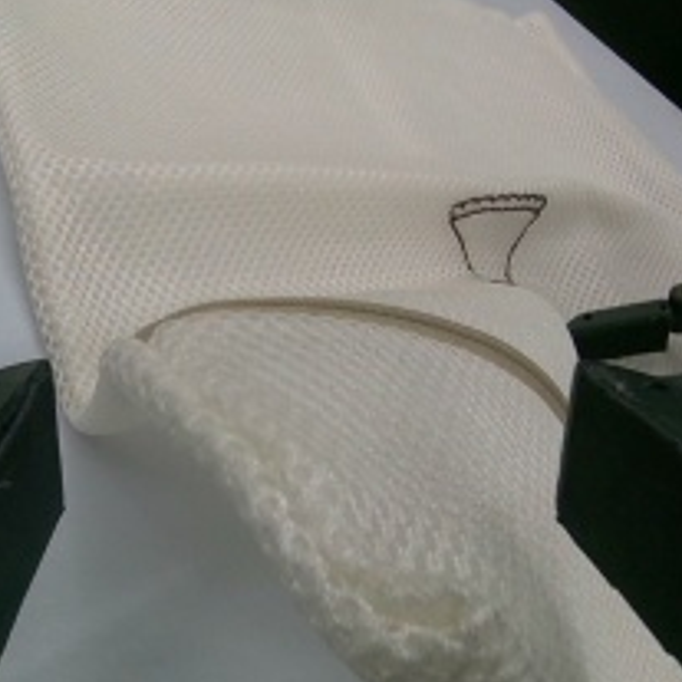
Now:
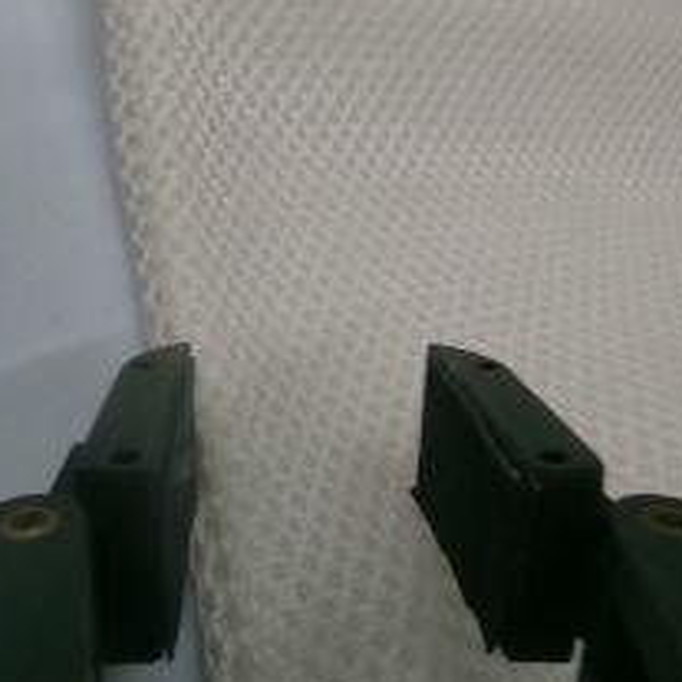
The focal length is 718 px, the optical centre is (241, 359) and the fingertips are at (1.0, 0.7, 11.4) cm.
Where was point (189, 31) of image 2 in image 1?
[74, 225]
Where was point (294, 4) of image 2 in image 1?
[135, 196]
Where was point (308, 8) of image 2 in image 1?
[143, 197]
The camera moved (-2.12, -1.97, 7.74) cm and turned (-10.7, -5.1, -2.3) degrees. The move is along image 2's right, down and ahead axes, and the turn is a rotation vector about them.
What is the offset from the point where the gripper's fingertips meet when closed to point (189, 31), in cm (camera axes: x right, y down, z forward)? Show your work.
Match in image 1: (74, 225)
Lens distortion: small
Without the rotation = (74, 225) rotated by (10.7, 5.1, 2.3) degrees = (142, 77)
Disparity in x = 142 - 189 = -47 px
Pixels from centre = 142 - 241 = -99 px
Depth = (focal length * move right - pixels from centre * move ahead) / disparity = (718 * (-2.12) - (-99) * 7.74) / (-47) = (-1522.16 - (-766.26)) / (-47) = -755.9 / (-47) = 16.1 cm
Right of the camera = (x - centre x) * depth / focal length = (189 - 241) * 16.1 / 718 = -1.2 cm
Down from the camera = (y - centre y) * depth / focal length = (31 - 359) * 16.1 / 718 = -7.4 cm
Offset = (right, down, depth) - fingertips = (-1.2, -7.4, 16.1) - (1.0, 0.7, 11.4) = (-2.2, -8.1, 4.7) cm
Between the fingers? no
